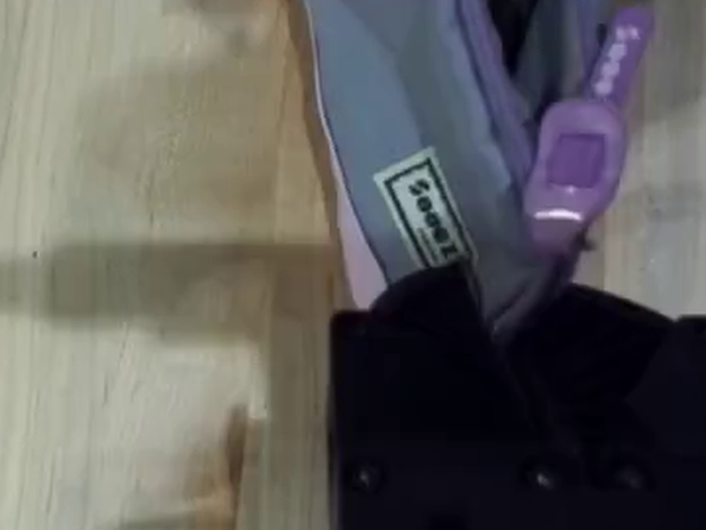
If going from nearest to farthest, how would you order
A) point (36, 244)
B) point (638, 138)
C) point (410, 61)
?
point (410, 61) → point (36, 244) → point (638, 138)

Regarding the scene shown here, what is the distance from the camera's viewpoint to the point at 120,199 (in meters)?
0.241

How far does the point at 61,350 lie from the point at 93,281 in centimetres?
2.5

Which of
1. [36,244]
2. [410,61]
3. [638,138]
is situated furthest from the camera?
[638,138]

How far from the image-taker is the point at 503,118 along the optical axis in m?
0.173

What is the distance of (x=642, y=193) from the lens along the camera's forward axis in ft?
0.895

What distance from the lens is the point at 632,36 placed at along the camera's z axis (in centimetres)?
17.0

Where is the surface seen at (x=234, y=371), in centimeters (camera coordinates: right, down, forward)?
(-4.0, 3.6, 24.1)

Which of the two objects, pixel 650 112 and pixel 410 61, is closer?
pixel 410 61

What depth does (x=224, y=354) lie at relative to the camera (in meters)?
0.242

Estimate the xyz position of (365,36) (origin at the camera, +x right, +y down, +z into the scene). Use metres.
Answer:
(0.003, -0.063, 0.195)

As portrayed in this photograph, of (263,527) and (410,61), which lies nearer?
(410,61)

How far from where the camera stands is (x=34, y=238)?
23.5 cm

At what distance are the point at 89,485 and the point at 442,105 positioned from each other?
163 millimetres

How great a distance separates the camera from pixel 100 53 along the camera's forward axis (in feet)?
0.803

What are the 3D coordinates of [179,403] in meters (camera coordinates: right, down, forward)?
(-0.058, 0.046, 0.238)

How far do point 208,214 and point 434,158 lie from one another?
3.71 inches

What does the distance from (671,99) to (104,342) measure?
22.8cm

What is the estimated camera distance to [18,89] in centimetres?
23.9

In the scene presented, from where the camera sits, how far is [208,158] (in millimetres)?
247

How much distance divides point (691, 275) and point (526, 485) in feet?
0.605

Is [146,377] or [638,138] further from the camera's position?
[638,138]

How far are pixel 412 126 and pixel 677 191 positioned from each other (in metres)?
0.138
